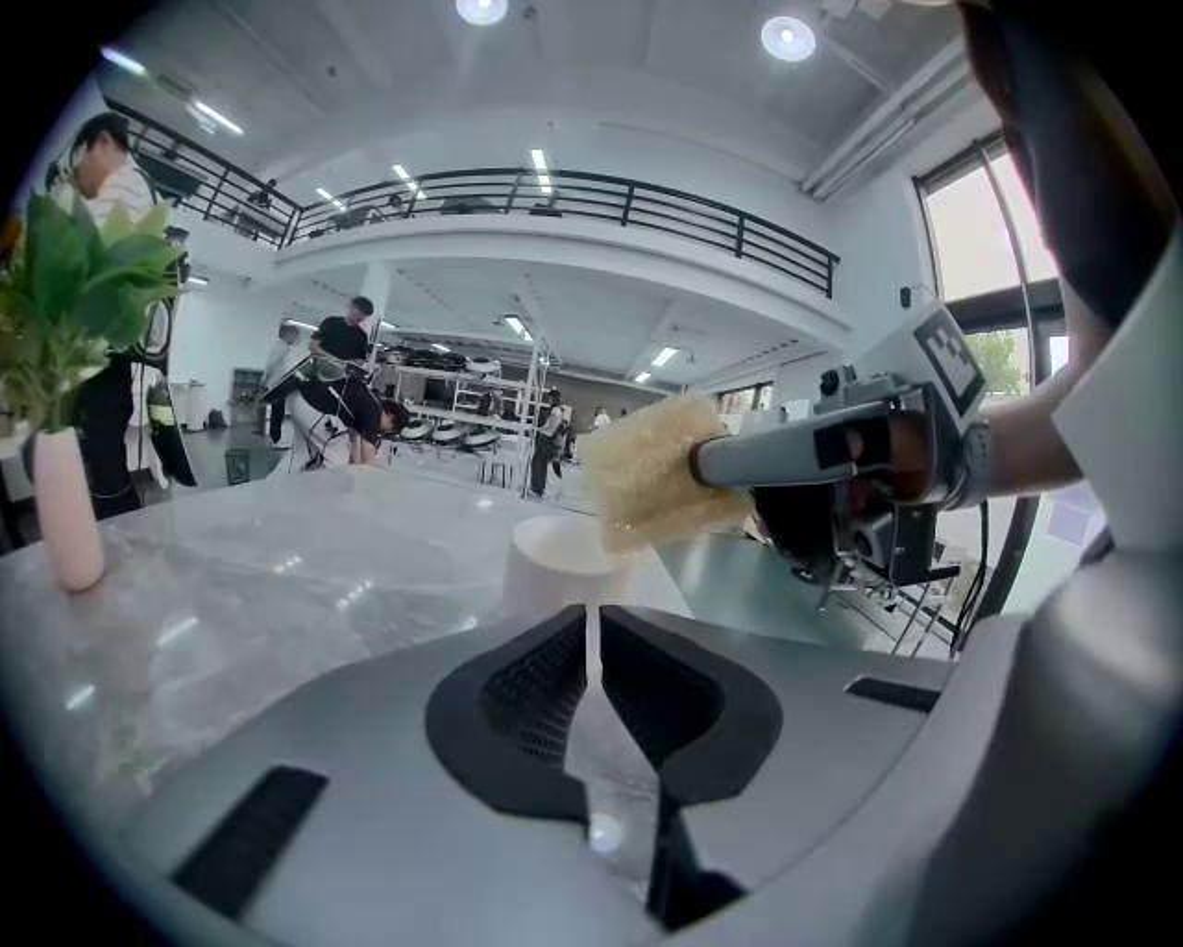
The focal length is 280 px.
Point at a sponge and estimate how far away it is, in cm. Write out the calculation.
Location: (647, 498)
Edges: (645, 409), (682, 539)
Size in the image = √((682 - 645)² + (539 - 409)²) = 135 px
Real size ≈ 7.5 cm
Depth = focal length · real size / size in the image = 280 · 7.5 / 135 = 15.6 cm
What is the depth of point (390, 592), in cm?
20.0
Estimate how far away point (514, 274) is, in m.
2.836
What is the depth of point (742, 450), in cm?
12.5
